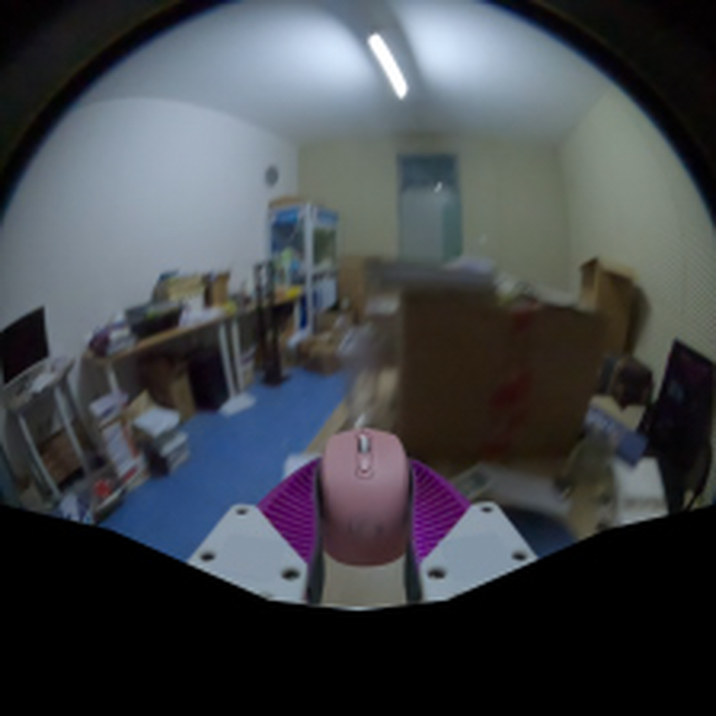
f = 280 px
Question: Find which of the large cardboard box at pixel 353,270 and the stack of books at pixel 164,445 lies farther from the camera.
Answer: large cardboard box

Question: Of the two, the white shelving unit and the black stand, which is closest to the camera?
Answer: black stand

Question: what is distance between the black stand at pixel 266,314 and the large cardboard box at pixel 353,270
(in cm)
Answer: 122.4

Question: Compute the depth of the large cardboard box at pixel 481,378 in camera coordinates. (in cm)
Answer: 43.4

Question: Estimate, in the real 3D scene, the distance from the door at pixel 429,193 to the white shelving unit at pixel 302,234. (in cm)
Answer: 174.9

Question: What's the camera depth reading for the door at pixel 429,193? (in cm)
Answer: 312.8

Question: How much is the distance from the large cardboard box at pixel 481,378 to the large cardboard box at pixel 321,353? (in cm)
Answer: 233.2

